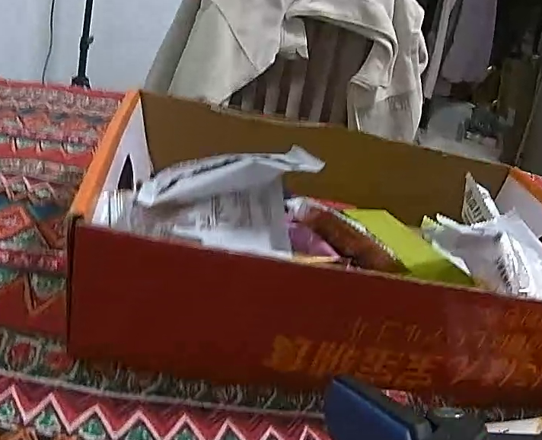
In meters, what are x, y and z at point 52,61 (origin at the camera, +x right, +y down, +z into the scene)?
(-0.679, -0.517, 1.676)

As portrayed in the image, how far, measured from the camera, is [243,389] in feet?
0.816

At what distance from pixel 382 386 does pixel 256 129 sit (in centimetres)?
23.1

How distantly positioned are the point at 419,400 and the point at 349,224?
0.096 m

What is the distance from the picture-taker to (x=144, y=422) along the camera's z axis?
215 mm

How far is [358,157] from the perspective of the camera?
0.446 meters

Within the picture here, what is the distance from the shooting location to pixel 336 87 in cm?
122.8

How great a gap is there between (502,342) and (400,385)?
0.053 m

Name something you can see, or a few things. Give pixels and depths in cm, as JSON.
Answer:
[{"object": "orange cardboard box", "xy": [302, 333], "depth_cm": 23.6}]

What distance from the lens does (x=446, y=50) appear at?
10.438 feet

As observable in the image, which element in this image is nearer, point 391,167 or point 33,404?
point 33,404

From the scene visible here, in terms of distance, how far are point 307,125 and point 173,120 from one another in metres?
0.101

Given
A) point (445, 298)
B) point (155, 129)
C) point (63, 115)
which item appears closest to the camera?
point (445, 298)

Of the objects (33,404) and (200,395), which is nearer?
(33,404)

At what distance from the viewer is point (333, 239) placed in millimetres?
301

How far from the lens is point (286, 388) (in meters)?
0.253

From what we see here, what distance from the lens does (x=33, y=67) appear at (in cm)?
155.6

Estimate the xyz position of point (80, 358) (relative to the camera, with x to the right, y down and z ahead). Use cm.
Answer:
(-8.2, 6.1, 23.4)
